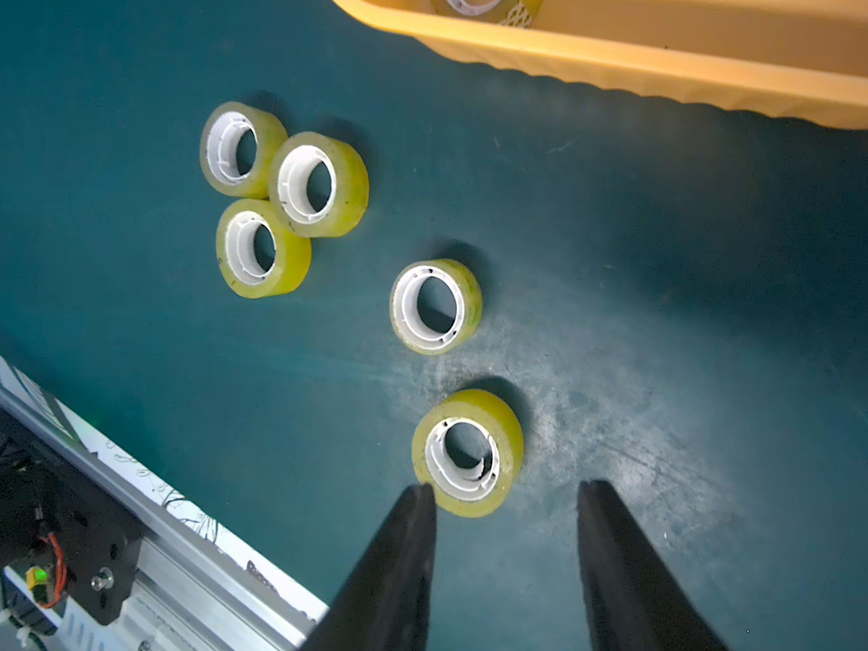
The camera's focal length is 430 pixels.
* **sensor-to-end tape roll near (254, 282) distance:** 8.8 inches
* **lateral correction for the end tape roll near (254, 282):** left
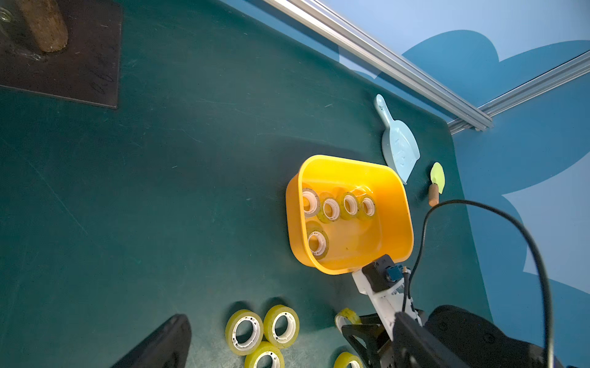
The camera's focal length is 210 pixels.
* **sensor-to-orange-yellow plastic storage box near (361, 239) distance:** 15.5 inches
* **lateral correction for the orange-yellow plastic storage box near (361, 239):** right
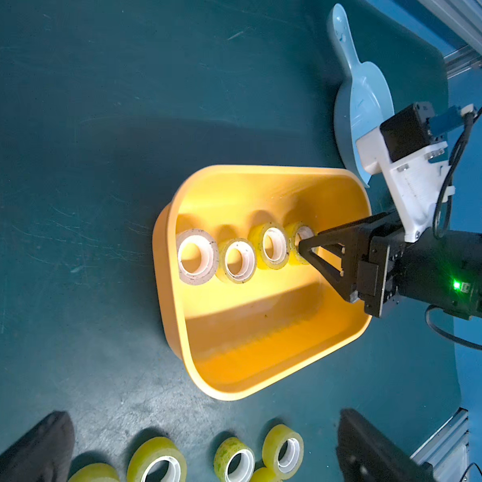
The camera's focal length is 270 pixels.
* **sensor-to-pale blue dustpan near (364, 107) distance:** 14.6 inches
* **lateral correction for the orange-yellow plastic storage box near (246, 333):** right
